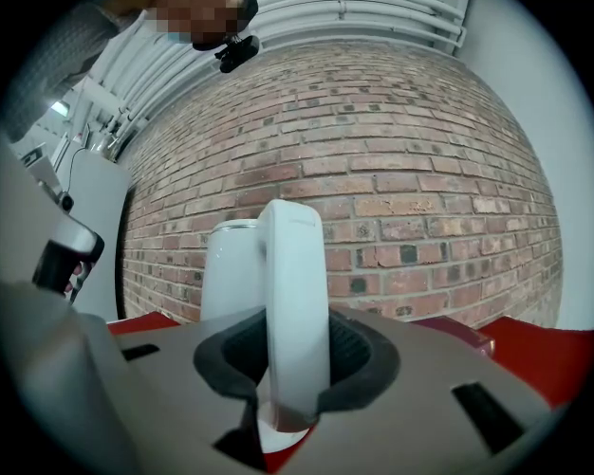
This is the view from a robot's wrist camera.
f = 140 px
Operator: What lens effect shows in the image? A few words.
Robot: Fisheye distortion with dark corners
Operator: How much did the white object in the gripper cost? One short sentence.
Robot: I can't tell its price from the photo.
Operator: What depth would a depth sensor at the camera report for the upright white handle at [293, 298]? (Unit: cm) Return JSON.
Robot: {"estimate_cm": 8.8}
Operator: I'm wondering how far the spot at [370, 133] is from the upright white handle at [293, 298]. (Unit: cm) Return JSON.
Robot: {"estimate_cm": 46.7}
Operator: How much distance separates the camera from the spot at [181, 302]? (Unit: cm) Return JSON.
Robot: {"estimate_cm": 38.8}
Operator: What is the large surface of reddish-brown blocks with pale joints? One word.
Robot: Wall
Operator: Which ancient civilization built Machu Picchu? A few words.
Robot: The Inca civilization
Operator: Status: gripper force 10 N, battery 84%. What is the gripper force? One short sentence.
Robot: The gripper force is 10 N.
